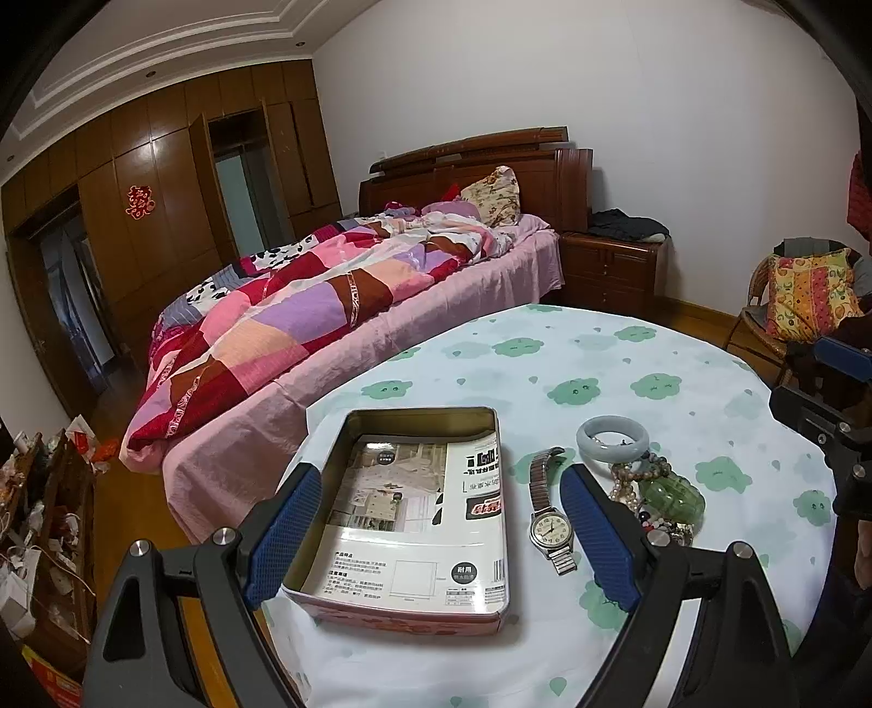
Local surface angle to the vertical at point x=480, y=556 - 90°
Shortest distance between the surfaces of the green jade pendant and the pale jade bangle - 3.1 centimetres
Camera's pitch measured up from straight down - 60°
